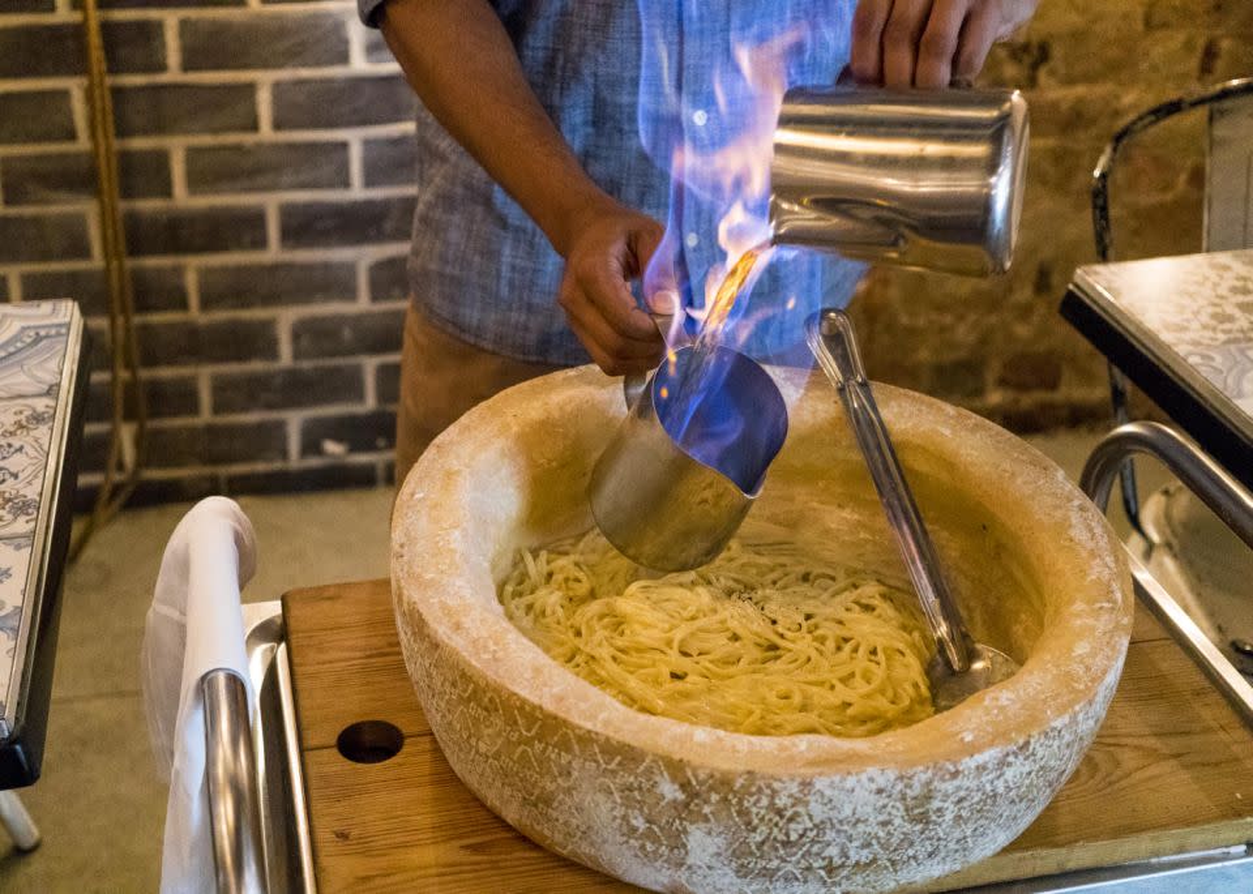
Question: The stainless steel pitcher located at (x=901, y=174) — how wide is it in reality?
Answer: 0.11 m

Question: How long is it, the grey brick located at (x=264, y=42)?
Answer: I'd guess 0.19 m.

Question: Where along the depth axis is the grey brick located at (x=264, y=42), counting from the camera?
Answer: Looks like 2.42 m.

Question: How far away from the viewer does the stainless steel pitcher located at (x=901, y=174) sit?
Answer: Its depth is about 1.28 m.

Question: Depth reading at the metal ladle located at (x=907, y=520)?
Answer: Looks like 1.37 m.

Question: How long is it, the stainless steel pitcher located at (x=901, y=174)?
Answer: 0.16 m, roughly.

